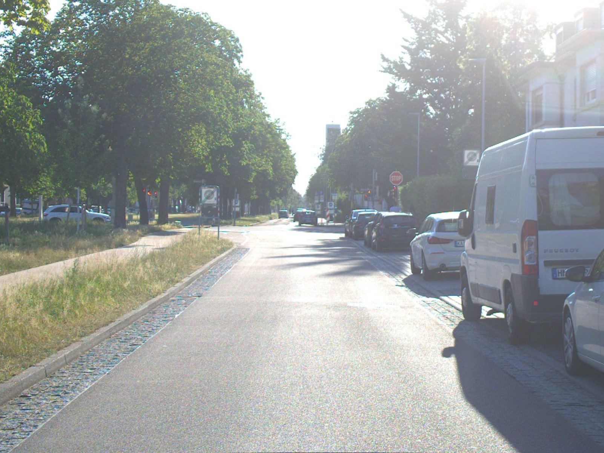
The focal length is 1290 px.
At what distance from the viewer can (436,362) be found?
12819 millimetres

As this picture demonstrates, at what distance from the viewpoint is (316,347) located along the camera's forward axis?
45.9 feet

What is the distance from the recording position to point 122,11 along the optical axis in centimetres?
5586

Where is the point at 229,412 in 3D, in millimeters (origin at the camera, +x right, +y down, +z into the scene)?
(-531, 1343, 9447)

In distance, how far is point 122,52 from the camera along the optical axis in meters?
54.1

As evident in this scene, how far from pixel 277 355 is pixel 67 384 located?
2754mm

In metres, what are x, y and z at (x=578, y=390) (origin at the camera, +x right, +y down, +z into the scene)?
(2.38, 1.40, 11.10)

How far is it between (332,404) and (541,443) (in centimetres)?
204

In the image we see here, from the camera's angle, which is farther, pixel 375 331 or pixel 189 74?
pixel 189 74

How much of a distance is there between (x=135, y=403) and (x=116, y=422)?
94cm

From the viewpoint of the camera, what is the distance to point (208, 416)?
912cm

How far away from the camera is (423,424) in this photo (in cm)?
894

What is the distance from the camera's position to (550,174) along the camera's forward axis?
558 inches

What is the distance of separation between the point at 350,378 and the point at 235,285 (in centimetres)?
1408

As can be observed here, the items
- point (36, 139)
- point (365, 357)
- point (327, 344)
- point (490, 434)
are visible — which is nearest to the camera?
point (490, 434)

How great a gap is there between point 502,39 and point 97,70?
2156cm

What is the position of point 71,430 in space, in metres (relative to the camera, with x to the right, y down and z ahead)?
(-1.53, 1.35, 8.63)

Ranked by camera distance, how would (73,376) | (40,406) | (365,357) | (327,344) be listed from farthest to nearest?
(327,344) > (365,357) > (73,376) > (40,406)

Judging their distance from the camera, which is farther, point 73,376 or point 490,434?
point 73,376

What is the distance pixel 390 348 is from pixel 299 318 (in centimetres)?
416

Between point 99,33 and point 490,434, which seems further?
point 99,33

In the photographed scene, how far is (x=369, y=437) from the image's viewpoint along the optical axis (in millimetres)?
8261

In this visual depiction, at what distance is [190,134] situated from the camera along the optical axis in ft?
198
